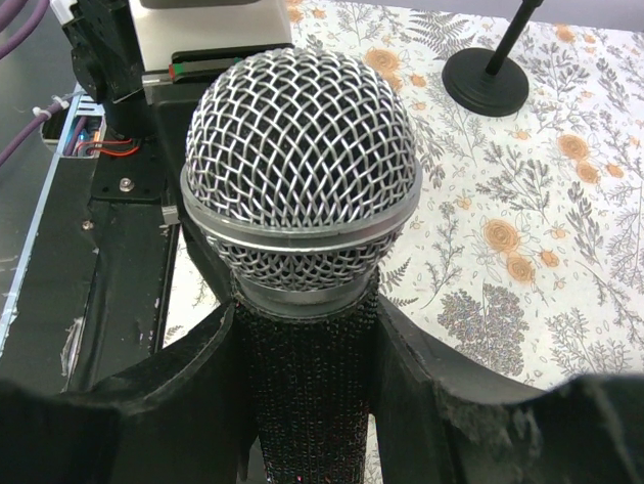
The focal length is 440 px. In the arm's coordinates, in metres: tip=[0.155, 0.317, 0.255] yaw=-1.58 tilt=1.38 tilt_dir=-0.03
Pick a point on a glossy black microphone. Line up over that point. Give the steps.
Glossy black microphone: at (303, 171)
Where the gripper would land: (309, 301)
Offset right in the image ~ -0.008 m
Offset up in the image ~ -0.007 m, after correcting for the viewing angle (in raw pixels, the point is above the landing spot)
Image right, in the arm's axes = (cos(yaw), sin(yaw)) = (cos(-1.58), sin(-1.58)) = (-0.009, -1.000)
Image up, in the arm's axes = (-sin(yaw), cos(yaw)) = (1.000, -0.009)
Move = offset right * image right + offset up * image up = -0.008 * (-0.009, -1.000) + (-0.007) * (1.000, -0.009) = (-0.007, 0.008) m
New position = tip + move = (0.155, 0.317) + (-0.007, 0.008) = (0.148, 0.325) m
Distance to move = sqrt((-0.007)**2 + 0.008**2) = 0.011 m
Already lined up (within 0.02 m)? 0.011 < 0.02, so yes
